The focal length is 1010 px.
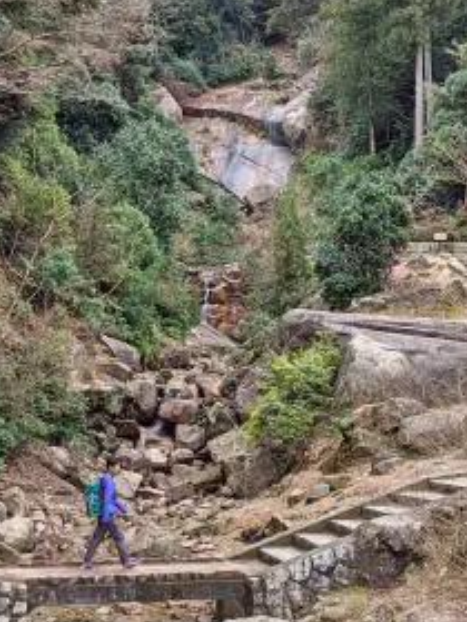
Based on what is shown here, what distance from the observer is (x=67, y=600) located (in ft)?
38.8

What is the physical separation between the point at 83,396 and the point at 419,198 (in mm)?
12015

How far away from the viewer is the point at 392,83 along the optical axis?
34.1 meters

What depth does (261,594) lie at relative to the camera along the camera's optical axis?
11.8 m

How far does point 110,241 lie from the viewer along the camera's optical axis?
23378 millimetres

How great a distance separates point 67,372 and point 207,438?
3016 millimetres

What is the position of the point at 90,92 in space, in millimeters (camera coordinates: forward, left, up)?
(24763, 3490, 5368)

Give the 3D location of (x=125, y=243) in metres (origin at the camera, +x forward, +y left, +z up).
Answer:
(24.15, 2.54, 1.63)

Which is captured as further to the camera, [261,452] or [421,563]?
[261,452]

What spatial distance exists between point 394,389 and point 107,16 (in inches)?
388

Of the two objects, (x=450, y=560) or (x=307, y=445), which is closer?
(x=450, y=560)

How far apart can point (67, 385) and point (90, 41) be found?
686 cm

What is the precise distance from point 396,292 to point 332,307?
1555 mm

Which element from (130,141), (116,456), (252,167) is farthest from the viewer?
(252,167)

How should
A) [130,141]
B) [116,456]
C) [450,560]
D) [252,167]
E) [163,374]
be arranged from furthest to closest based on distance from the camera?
[252,167], [130,141], [163,374], [116,456], [450,560]

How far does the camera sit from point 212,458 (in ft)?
60.2

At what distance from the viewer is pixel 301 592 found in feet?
38.9

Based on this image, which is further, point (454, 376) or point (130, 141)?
point (130, 141)

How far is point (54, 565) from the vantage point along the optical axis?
41.5 feet

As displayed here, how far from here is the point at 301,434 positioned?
15.8m

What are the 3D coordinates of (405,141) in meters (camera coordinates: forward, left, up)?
(34.62, -5.99, 5.92)

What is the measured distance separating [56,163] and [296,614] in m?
15.5

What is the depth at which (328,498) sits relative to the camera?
44.7 ft
